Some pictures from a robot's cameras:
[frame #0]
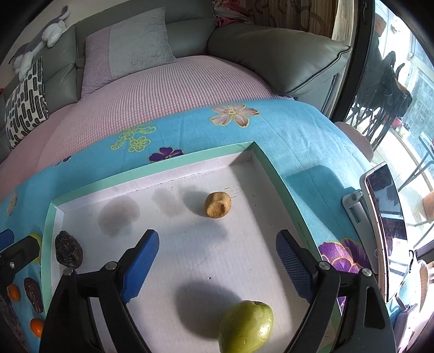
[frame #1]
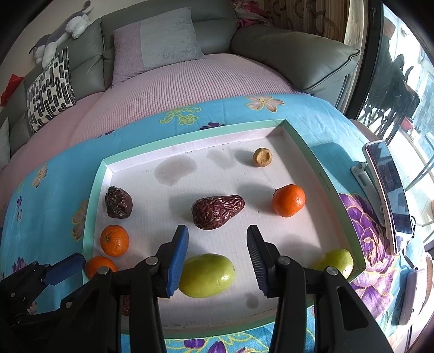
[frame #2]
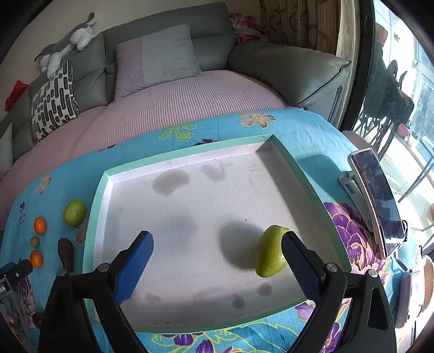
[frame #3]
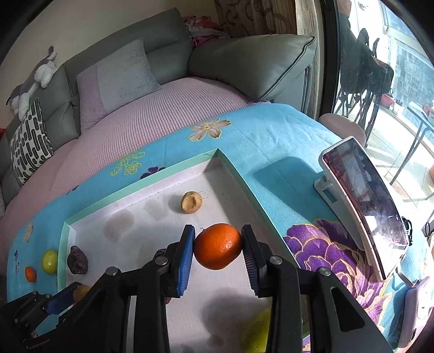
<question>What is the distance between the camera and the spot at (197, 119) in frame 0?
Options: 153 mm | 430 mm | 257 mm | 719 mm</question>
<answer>257 mm</answer>
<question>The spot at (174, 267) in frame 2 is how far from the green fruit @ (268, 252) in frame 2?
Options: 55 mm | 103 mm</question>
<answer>103 mm</answer>
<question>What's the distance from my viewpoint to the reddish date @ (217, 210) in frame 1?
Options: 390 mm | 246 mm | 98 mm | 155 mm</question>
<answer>155 mm</answer>
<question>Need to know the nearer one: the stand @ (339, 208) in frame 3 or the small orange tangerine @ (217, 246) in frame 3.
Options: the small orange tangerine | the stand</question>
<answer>the small orange tangerine</answer>
